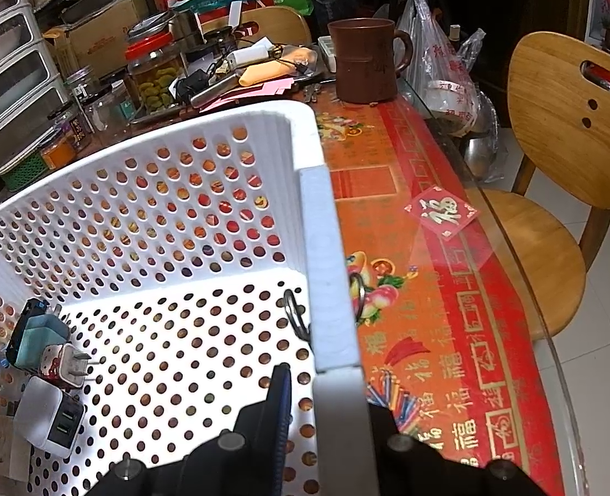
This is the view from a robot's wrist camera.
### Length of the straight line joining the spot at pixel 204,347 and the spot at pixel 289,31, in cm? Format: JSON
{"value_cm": 92.0}

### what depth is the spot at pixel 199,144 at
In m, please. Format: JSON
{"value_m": 0.178}

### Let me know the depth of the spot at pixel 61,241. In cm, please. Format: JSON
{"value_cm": 21.4}

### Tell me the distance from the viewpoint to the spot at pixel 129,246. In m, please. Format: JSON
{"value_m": 0.220}

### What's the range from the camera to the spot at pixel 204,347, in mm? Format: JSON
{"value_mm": 209}

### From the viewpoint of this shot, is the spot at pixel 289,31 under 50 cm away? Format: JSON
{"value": false}

